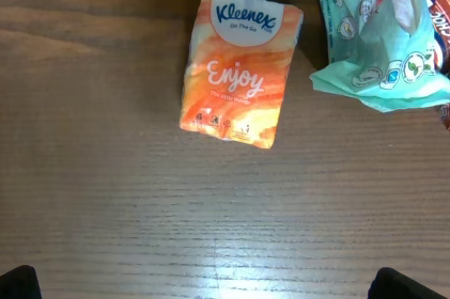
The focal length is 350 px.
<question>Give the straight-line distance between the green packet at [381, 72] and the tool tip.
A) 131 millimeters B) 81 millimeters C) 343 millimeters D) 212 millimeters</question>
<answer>A)</answer>
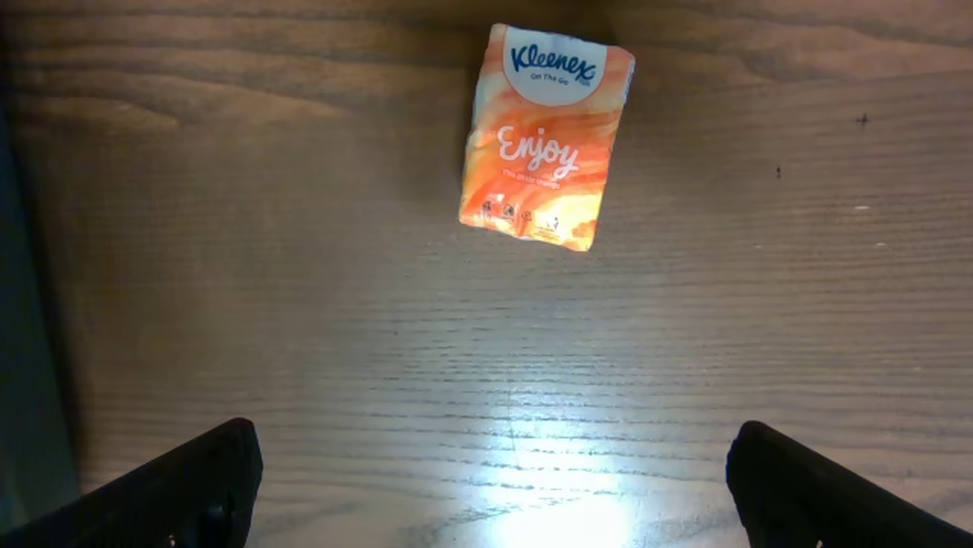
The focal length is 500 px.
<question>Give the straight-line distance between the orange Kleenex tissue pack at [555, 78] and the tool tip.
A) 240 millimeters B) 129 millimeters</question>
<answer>B)</answer>
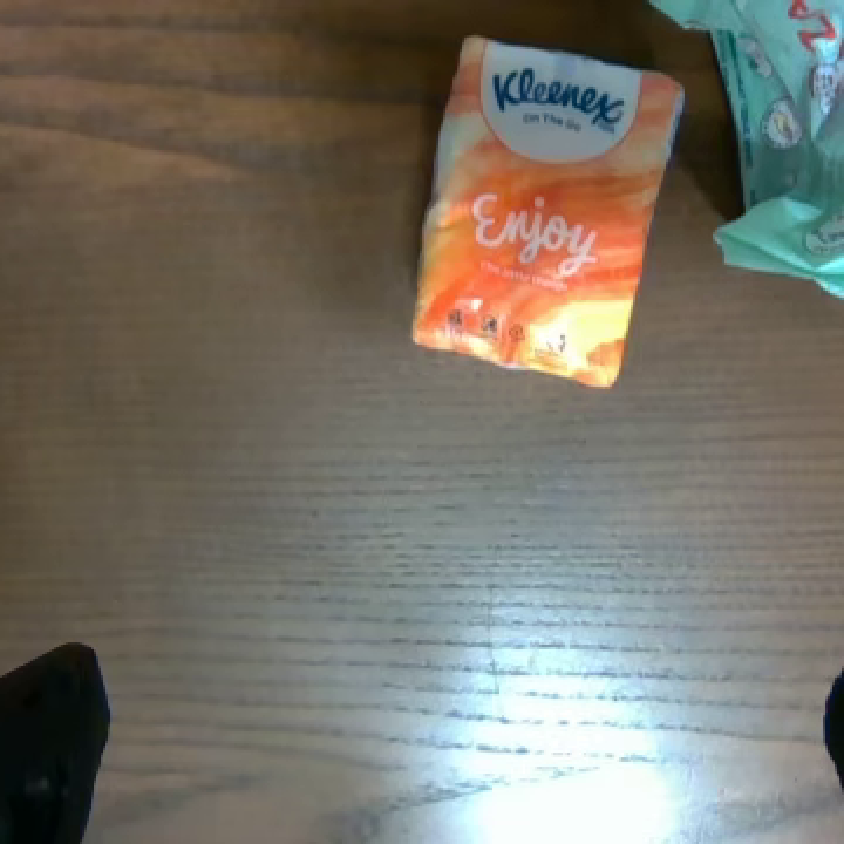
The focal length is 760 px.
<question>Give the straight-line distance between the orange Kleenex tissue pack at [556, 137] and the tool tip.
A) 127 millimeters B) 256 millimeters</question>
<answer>A)</answer>
